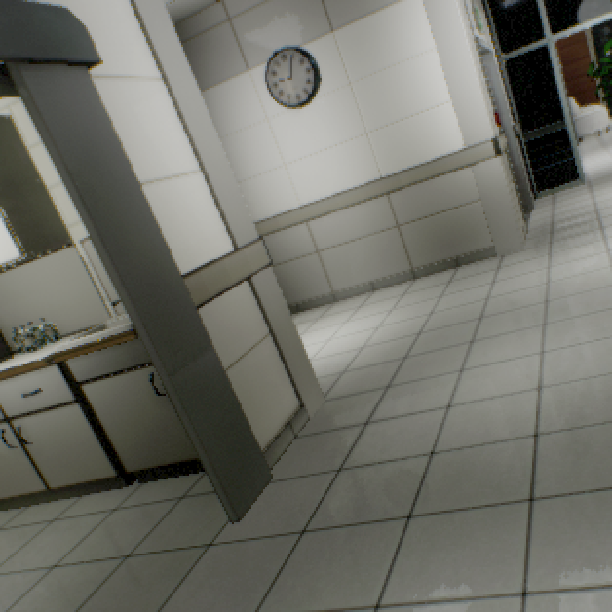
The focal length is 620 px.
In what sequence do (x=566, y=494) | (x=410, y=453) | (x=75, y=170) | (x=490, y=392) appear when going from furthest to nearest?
1. (x=490, y=392)
2. (x=410, y=453)
3. (x=75, y=170)
4. (x=566, y=494)

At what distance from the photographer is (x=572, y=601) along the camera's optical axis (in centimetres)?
166

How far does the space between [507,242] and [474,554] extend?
4.87 metres

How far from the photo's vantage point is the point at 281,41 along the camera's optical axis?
265 inches

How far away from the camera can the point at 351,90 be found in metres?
6.59

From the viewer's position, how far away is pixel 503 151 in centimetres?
646

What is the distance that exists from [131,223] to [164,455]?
5.04 ft

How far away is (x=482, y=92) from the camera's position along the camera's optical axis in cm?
614

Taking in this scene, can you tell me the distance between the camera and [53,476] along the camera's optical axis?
4201 mm

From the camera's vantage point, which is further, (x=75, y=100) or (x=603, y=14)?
(x=603, y=14)

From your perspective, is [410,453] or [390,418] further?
[390,418]

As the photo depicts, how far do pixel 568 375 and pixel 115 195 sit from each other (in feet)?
7.69

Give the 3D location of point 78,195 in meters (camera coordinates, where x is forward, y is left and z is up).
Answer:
(2.72, 0.89, 0.42)

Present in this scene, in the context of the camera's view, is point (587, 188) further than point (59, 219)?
Yes

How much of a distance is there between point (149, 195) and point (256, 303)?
35.9 inches

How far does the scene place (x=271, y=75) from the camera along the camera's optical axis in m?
6.79

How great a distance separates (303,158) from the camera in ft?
23.0

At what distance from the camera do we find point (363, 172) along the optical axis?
680 centimetres

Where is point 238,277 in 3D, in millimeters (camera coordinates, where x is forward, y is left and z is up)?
(3635, 351, 138)

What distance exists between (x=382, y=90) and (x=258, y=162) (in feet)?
5.26

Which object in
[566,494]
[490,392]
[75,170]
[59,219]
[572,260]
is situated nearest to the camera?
[566,494]

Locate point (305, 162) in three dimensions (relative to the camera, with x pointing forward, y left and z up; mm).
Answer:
(7010, -47, 1510)

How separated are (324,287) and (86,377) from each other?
12.9 feet
